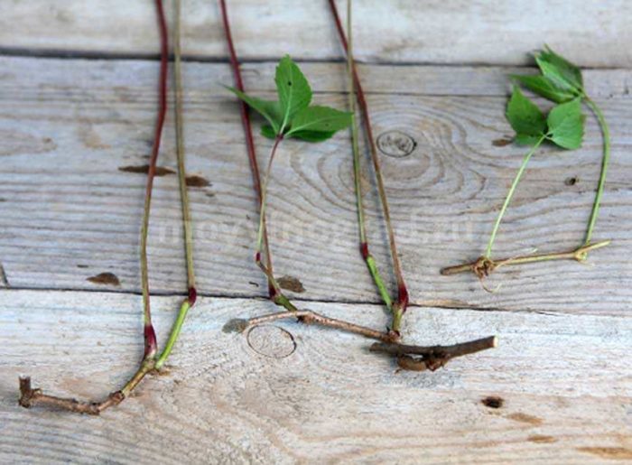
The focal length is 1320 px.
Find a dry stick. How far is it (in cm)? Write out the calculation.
Position in the image: (492, 265)
Endpoints: (441, 273), (609, 242)
Apparent size = √((609 - 441)² + (273 - 242)²) = 171 px
Actual size ≈ 9.1 cm
Distance from the camera = focal length × actual size / apparent size = 1320 × 9.1 / 171 = 70.2 cm
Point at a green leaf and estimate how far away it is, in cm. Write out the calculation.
Position in the image: (291, 89)
Endpoints: (285, 128), (288, 55)
Apparent size = √((288 - 285)² + (128 - 55)²) = 73 px
Actual size ≈ 4.0 cm
Distance from the camera = focal length × actual size / apparent size = 1320 × 4.0 / 73 = 72.3 cm
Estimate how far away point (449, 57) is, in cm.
79.3
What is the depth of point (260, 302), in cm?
70.0
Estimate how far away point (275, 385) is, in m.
0.675
